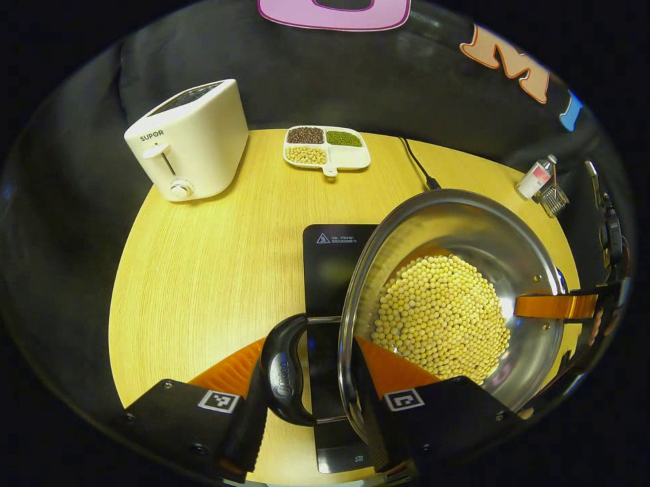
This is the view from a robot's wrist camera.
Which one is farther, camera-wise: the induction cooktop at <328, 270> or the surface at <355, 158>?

The surface at <355, 158> is deeper.

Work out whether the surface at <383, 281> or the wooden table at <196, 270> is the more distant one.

I think the wooden table at <196, 270>.

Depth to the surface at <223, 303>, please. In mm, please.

Somewhere near 223 millimetres.

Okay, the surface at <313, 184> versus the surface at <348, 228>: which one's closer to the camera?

The surface at <348, 228>, I think.

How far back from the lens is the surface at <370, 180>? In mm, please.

357 millimetres or so.

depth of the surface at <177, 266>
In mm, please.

It's about 235 millimetres away.

